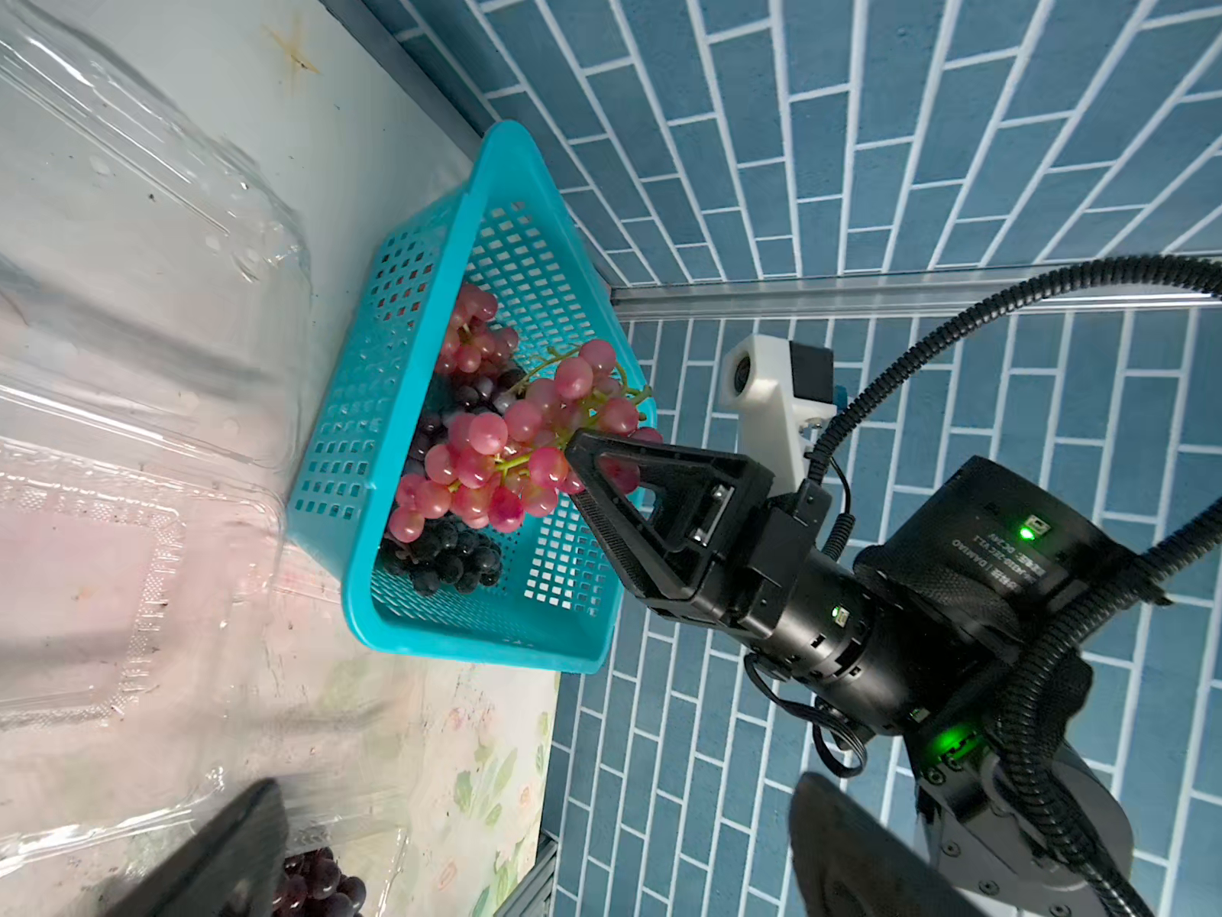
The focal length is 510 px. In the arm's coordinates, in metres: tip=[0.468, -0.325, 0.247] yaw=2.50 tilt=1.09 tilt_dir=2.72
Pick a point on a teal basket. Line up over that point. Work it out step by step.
Teal basket: pixel (500, 237)
Spot straight below the gripper: (21, 551)
Offset right in the image ≈ 0.238 m
Offset up in the image ≈ 0.133 m
Image right, in the arm's axes = (cos(yaw), sin(yaw)) = (cos(2.50), sin(2.50)) = (-0.801, 0.598)
Image up, in the arm's axes = (-sin(yaw), cos(yaw)) = (-0.598, -0.801)
Move = offset right · image right + offset up · image up = 0.238 · (-0.801, 0.598) + 0.133 · (-0.598, -0.801) = (-0.270, 0.036) m
Target = tip + move = (0.468, -0.325) + (-0.270, 0.036) = (0.198, -0.289) m
Length of the move = √((-0.270)² + 0.036²) = 0.272 m
Lined up to begin with (within 0.02 m)? 0.272 ≥ 0.02, so no
